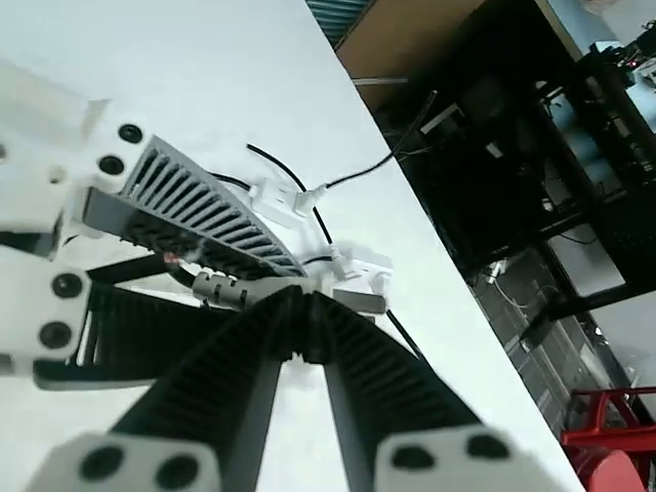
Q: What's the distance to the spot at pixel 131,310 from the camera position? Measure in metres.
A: 0.102 m.
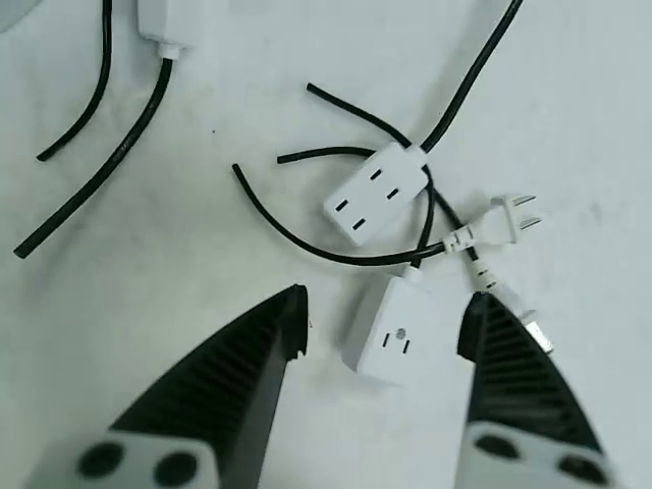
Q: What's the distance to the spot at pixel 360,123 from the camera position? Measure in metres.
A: 0.244 m.
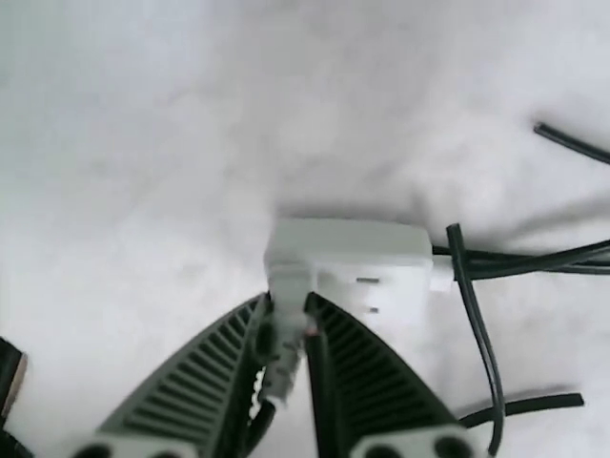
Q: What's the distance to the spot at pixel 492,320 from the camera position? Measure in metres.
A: 0.135 m.
